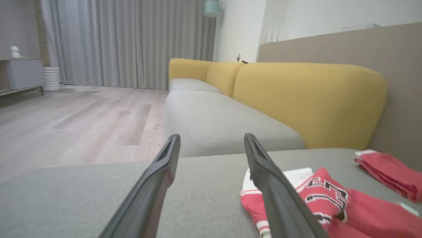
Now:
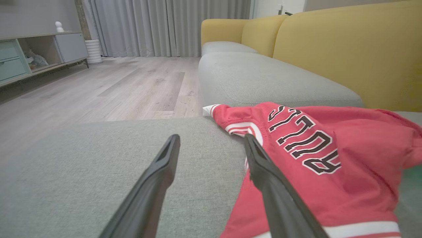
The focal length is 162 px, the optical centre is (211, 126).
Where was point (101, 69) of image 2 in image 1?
[58, 98]
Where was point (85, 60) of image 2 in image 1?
[40, 87]
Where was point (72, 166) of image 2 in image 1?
[38, 218]
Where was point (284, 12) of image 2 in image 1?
[241, 60]
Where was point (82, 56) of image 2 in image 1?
[38, 84]
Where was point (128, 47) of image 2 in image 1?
[92, 76]
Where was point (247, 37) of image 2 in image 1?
[211, 77]
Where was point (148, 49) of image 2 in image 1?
[114, 79]
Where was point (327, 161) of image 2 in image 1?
hidden
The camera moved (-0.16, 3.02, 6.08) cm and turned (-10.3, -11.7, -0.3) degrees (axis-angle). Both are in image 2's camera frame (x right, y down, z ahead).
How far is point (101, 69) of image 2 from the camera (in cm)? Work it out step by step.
In image 1: (58, 98)
Lens distortion: too large to triangulate
Depth by eye ≈ 223.2 cm
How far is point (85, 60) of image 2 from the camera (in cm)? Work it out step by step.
In image 1: (40, 87)
Lens distortion: too large to triangulate
Depth by eye ≈ 227.6 cm
